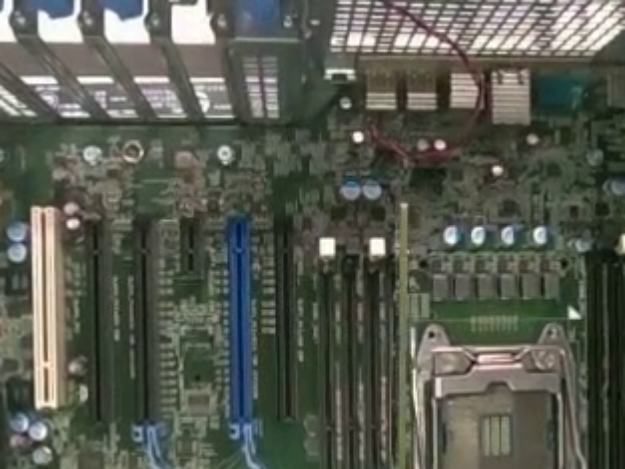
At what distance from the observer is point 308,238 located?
358 mm

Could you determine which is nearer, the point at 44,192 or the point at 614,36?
the point at 614,36

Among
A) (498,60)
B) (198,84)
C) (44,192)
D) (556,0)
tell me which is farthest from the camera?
(44,192)

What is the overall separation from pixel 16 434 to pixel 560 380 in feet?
0.80

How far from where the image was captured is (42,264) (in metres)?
0.34

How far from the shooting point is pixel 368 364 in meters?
0.35

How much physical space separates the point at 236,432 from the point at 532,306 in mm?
147

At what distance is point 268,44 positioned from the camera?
0.26 m

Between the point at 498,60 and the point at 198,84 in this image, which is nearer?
the point at 198,84

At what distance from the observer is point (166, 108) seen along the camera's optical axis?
0.34 metres

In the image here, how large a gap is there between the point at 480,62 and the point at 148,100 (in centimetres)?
13.8

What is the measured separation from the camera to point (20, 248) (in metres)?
0.35

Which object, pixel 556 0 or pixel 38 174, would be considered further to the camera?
pixel 38 174

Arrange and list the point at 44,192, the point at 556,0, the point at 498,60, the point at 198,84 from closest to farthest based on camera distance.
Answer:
the point at 556,0
the point at 198,84
the point at 498,60
the point at 44,192

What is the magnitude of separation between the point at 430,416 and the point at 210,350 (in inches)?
4.07

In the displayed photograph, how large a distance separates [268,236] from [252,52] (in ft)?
0.36

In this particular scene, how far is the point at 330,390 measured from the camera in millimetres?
350

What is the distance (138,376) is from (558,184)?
210mm

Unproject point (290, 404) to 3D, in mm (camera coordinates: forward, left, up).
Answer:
(348, 10, -76)

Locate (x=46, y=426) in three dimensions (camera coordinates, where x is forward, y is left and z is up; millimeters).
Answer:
(342, 116, -84)

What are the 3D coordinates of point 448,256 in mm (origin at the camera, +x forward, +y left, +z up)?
(359, -62, -10)

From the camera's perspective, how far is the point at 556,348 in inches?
13.91

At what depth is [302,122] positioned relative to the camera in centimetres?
36.5
